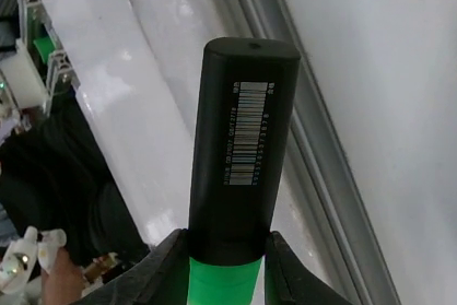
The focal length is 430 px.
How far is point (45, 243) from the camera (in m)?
1.074
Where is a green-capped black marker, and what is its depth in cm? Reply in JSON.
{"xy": [249, 74], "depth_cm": 9.9}
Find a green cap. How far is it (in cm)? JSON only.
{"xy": [220, 290], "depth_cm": 14.8}
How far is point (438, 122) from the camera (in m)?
0.191
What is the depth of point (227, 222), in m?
0.127
